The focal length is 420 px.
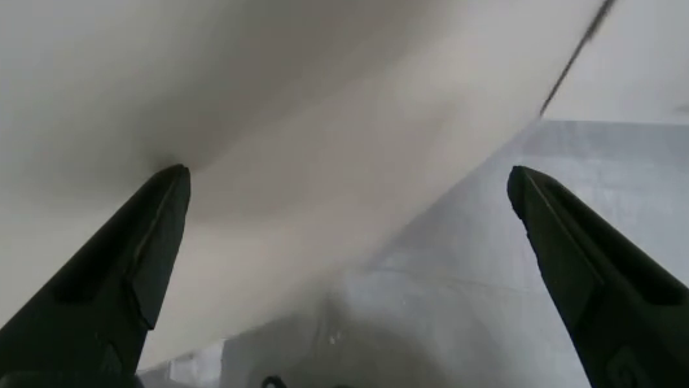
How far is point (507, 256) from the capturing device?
61.9 cm

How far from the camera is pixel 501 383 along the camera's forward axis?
1.941ft

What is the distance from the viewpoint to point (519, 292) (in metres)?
0.606

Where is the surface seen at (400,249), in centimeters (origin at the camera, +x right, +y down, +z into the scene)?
(8.5, 8.7, 66.6)

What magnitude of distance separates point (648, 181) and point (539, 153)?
138mm

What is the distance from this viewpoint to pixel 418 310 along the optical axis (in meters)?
0.639

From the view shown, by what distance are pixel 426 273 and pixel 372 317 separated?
10.8cm

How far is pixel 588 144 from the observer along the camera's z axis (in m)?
0.613

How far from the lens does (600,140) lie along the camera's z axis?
0.610 meters

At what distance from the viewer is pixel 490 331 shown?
1.992 ft

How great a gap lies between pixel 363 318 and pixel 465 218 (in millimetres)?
218

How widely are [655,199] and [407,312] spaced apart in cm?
36.8

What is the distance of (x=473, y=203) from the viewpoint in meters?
0.645

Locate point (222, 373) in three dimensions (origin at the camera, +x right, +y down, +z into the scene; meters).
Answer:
(-0.210, 0.305, 0.709)

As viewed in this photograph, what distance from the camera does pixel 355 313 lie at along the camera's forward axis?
2.179 feet

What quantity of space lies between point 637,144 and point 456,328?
14.05 inches

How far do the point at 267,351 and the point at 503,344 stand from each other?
1.193 feet

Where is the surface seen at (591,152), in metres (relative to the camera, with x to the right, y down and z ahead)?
(0.345, -0.058, 0.611)
